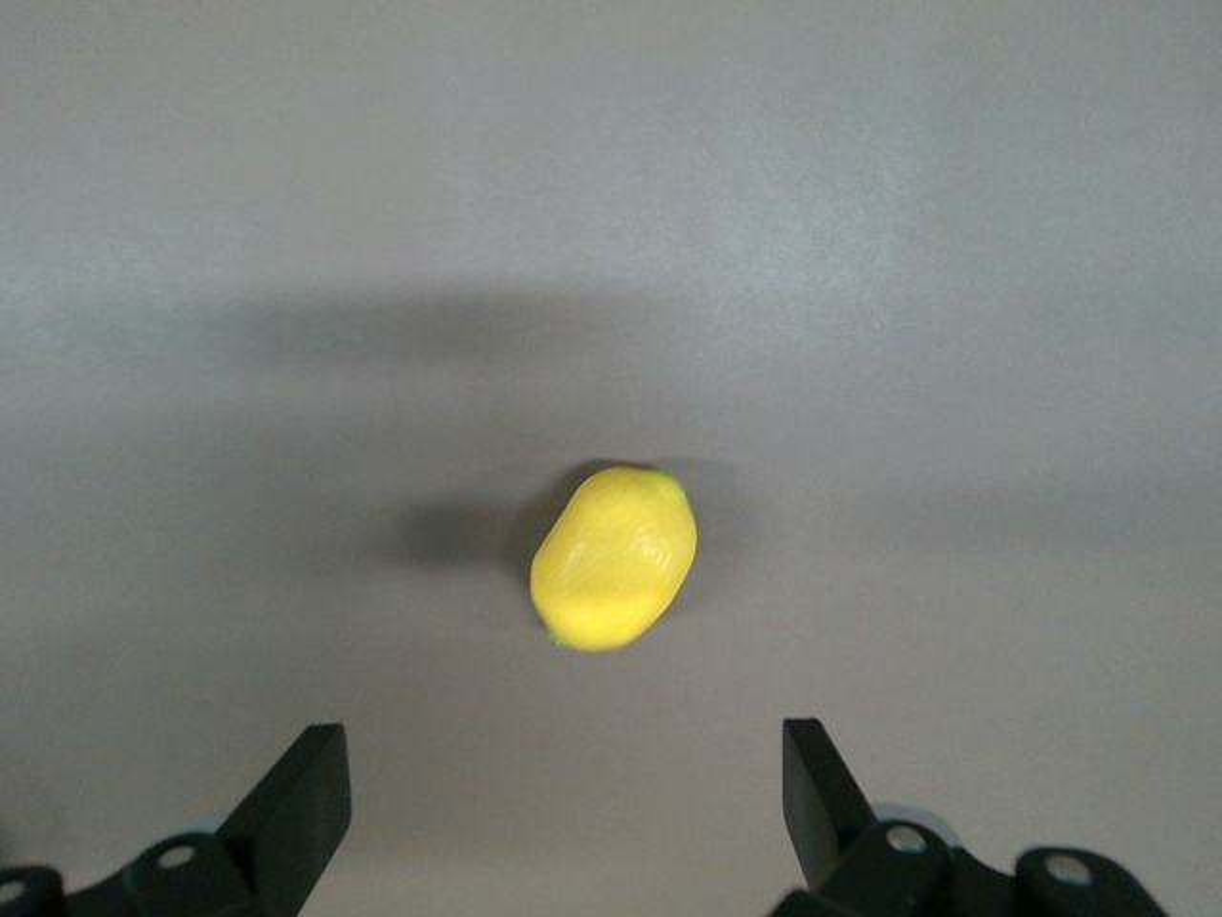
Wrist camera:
Please check if the lemon at pixel (613, 562)'s width goes beyond 24 millimeters.
Answer:
yep
Length of the lemon at pixel (613, 562) (longest side)? (in mm) Roughly is fine. Use a full sentence.
Answer:
Measured end to end, the lemon at pixel (613, 562) is approximately 82 millimeters.
